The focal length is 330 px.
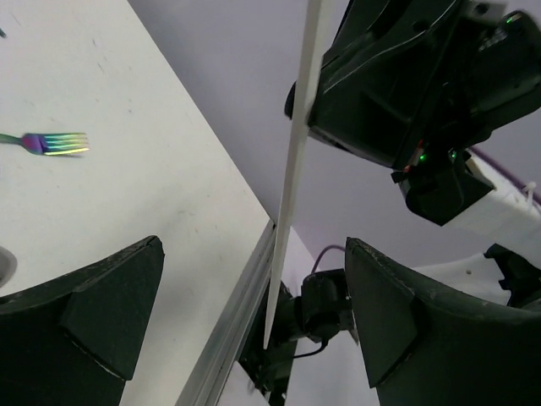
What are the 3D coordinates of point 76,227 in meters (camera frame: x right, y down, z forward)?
(-0.188, 0.021, 0.329)

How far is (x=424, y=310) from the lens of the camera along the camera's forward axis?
72mm

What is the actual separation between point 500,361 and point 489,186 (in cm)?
28.6

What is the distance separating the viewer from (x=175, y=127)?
1.813 feet

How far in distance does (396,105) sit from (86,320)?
0.158 meters

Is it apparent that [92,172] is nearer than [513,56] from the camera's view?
No

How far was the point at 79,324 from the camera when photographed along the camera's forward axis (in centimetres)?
8.4

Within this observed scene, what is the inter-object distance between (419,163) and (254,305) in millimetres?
340

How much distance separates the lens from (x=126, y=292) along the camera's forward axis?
0.365 feet

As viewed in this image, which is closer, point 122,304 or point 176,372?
point 122,304

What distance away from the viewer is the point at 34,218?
0.979 feet

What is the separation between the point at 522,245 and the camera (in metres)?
0.348

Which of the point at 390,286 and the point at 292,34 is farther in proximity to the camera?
the point at 292,34

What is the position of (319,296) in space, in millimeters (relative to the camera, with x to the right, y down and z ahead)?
(78, 126, 462)

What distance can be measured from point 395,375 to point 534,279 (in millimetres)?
419

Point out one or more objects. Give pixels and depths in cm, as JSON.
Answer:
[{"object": "chopstick", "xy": [296, 152], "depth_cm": 12.9}, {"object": "rainbow fork", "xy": [51, 144], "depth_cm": 34.0}]

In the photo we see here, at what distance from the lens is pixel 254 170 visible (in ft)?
2.429

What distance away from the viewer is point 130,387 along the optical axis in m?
0.308
